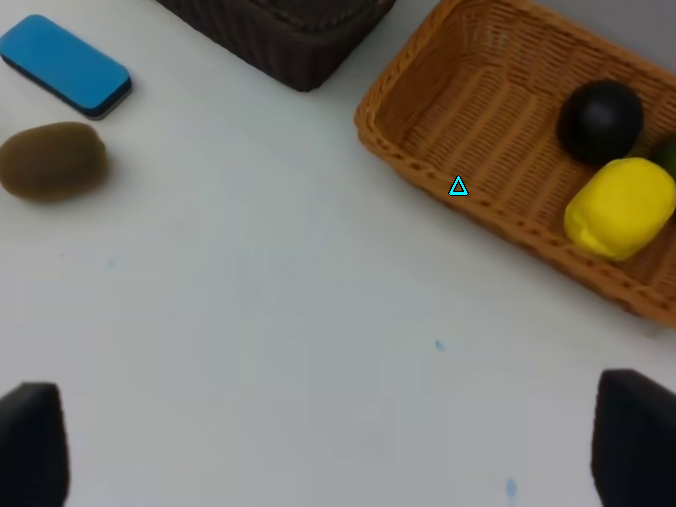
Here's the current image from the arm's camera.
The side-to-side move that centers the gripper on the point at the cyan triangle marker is 10.1 cm to the right.
